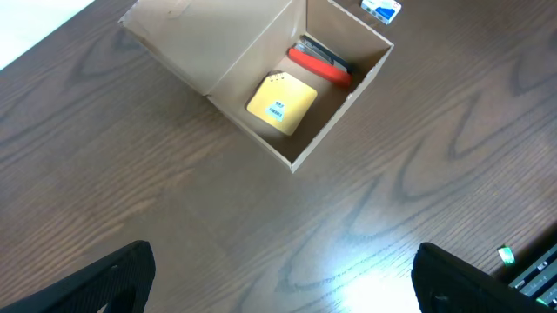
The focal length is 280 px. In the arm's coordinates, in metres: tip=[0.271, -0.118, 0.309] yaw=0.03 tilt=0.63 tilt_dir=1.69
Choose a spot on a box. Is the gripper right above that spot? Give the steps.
Box: pixel (221, 40)
Where the gripper would land: (294, 218)
Offset right in the picture: about -0.091 m
Offset up in the picture: about 0.223 m
Picture right, in the arm's axes = (cos(yaw), sin(yaw)) = (cos(0.03), sin(0.03)) = (1.000, 0.030)
Picture up, in the arm's axes = (-sin(yaw), cos(yaw)) = (-0.030, 1.000)
Move = offset right * picture right + offset up * picture up = -0.091 * (1.000, 0.030) + 0.223 * (-0.030, 1.000) = (-0.098, 0.220) m
Target = tip + move = (0.271, -0.118) + (-0.098, 0.220) = (0.173, 0.102) m
Length of the move = sqrt((-0.098)^2 + 0.220^2) = 0.241 m
Lined up (within 0.02 m)? 0.241 >= 0.02, so no
